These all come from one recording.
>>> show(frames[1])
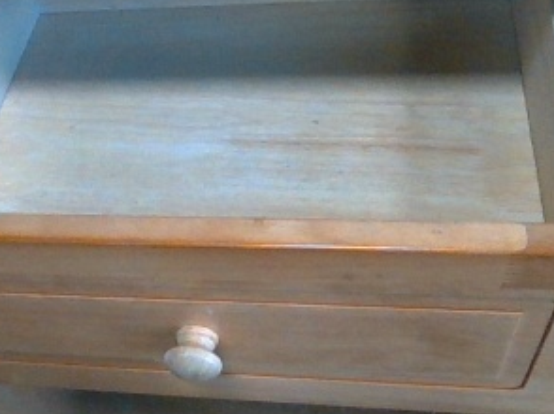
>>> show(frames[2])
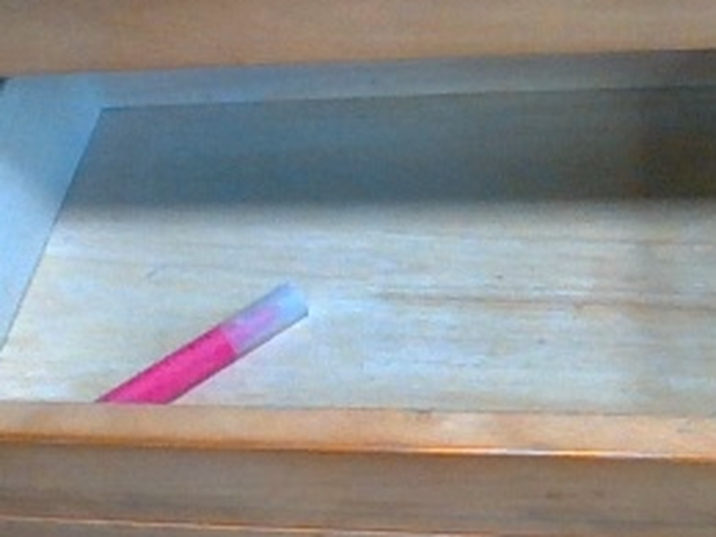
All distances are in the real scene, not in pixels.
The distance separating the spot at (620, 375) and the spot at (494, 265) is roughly 3 inches.
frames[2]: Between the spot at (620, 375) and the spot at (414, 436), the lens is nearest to the spot at (414, 436).
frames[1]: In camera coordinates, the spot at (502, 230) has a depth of 11 inches.
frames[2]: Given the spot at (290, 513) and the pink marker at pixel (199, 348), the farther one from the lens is the pink marker at pixel (199, 348).
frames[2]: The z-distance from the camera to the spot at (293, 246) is 19 inches.
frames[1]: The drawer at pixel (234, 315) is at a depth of 12 inches.
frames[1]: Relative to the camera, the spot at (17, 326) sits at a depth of 14 inches.
